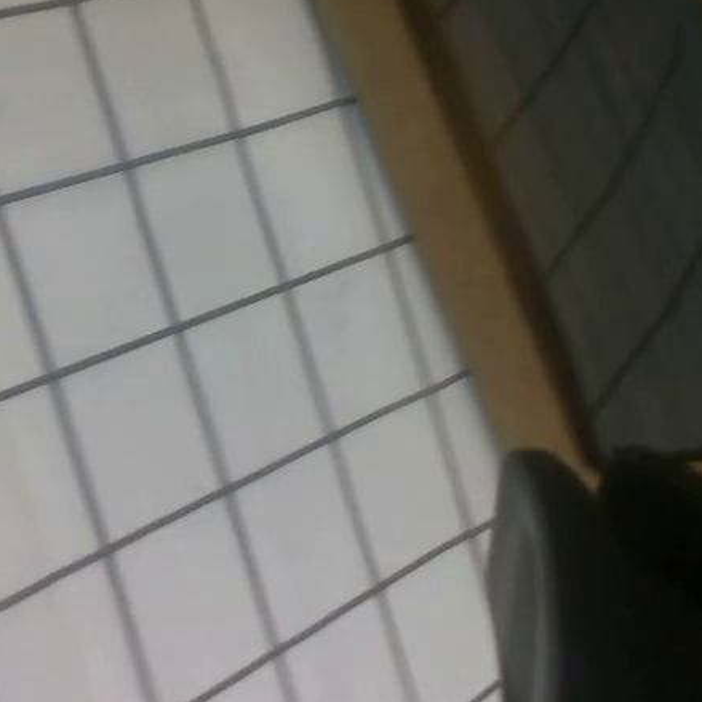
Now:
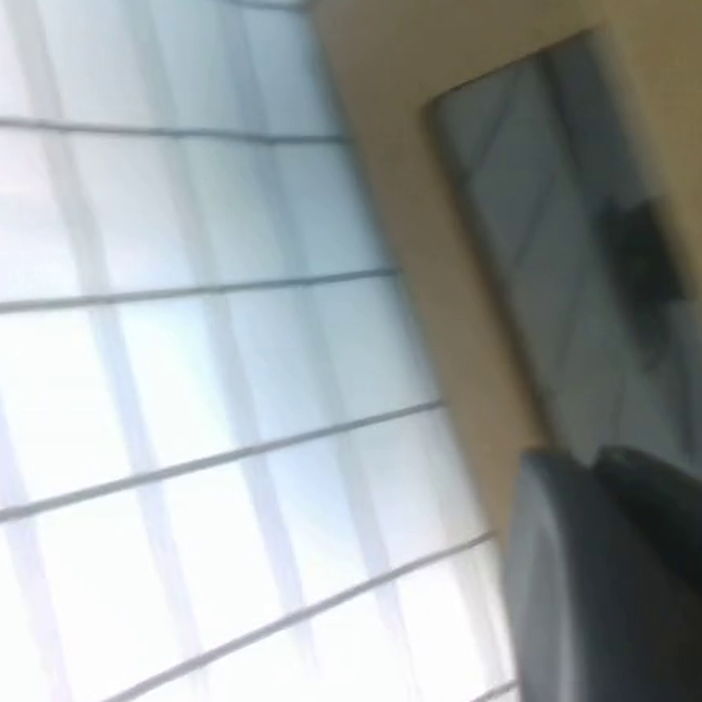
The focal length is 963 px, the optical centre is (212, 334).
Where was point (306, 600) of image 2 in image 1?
[259, 459]
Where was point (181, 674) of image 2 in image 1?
[123, 544]
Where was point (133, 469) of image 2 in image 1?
[52, 363]
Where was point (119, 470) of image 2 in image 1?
[36, 367]
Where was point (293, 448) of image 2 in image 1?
[235, 314]
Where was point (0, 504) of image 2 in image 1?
out of view
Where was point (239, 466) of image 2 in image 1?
[172, 342]
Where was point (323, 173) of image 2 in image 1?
[253, 13]
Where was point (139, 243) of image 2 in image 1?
[35, 136]
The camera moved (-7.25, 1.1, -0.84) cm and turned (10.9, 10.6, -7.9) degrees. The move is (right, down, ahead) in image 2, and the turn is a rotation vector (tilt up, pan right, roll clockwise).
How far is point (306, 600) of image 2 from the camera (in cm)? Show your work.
Same point in image 1: (259, 459)
Lens distortion: small
Without the rotation = (259, 459) rotated by (-10.9, -10.6, 7.9) degrees = (46, 648)
Parallax in x = 46 - 306 = -260 px
Pixels from centre = 46 - 212 = -166 px
Depth = (focal length * move right - pixels from centre * move ahead) / parallax = (963 * (-7.25) - (-166) * (-0.84)) / (-260) = (-6981.75 - 139.44) / (-260) = -7121.19 / (-260) = 27.4 cm
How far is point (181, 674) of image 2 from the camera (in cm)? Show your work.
Same point in image 1: (123, 544)
Lens distortion: small
Without the rotation = (123, 544) rotated by (-10.9, -10.6, 7.9) degrees = (-119, 730)
Parallax in x = -119 - 181 = -300 px
Pixels from centre = -119 - 212 = -331 px
Depth = (focal length * move right - pixels from centre * move ahead) / parallax = (963 * (-7.25) - (-331) * (-0.84)) / (-300) = (-6981.75 - 278.04) / (-300) = -7259.79 / (-300) = 24.2 cm
